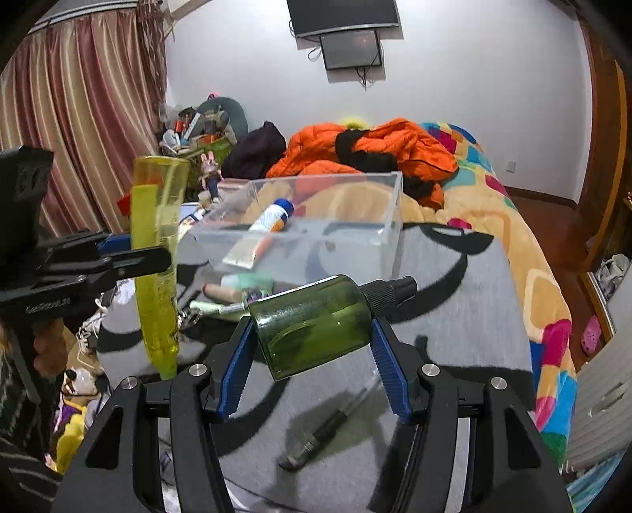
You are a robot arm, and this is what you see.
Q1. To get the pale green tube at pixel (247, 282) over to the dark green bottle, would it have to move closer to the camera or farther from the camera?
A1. Closer

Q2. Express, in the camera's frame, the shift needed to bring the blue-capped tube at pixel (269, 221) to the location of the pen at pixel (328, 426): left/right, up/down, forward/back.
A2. Right 7.5 cm, down 18.6 cm, back 20.2 cm

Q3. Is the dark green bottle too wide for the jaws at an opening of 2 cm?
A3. Yes

